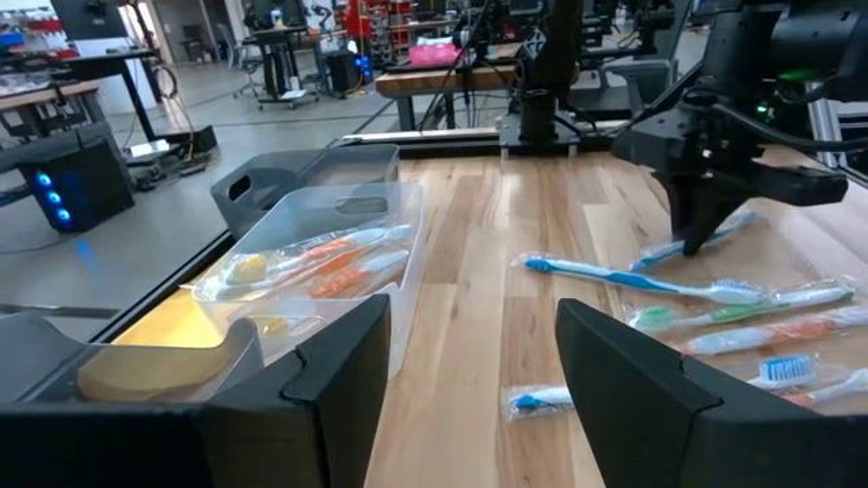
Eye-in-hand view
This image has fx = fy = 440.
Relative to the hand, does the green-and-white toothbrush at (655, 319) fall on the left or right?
right
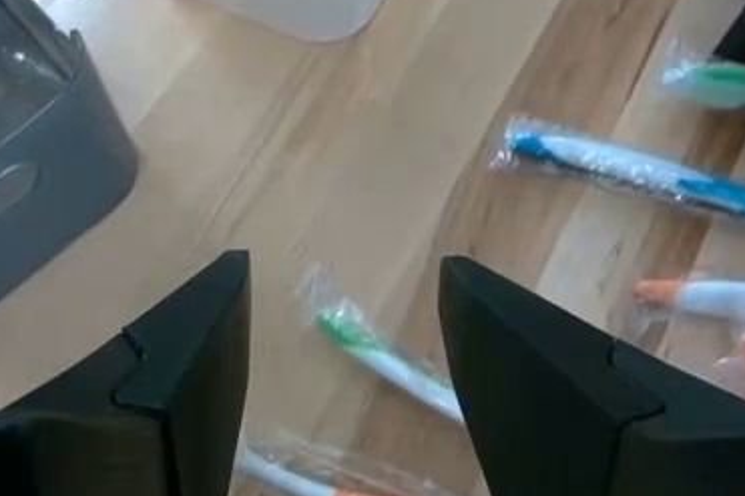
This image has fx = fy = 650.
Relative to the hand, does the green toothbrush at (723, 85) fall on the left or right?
right
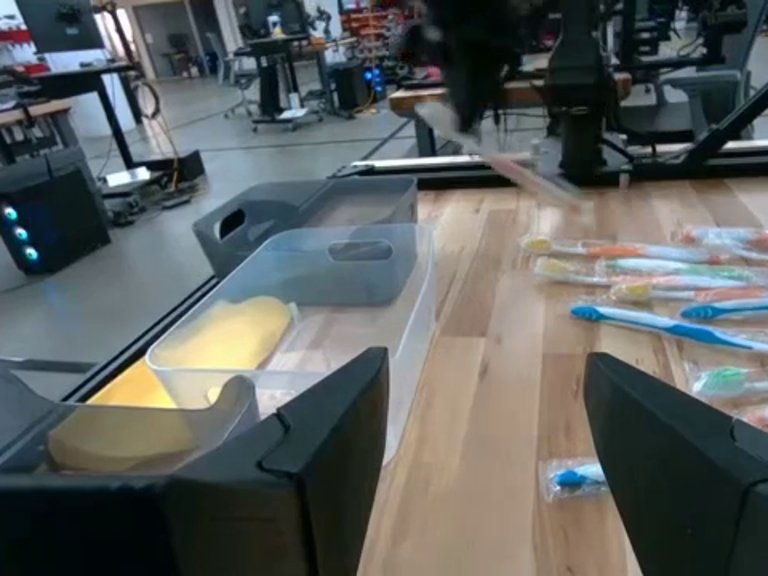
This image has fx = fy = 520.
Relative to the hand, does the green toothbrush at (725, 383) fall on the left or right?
right
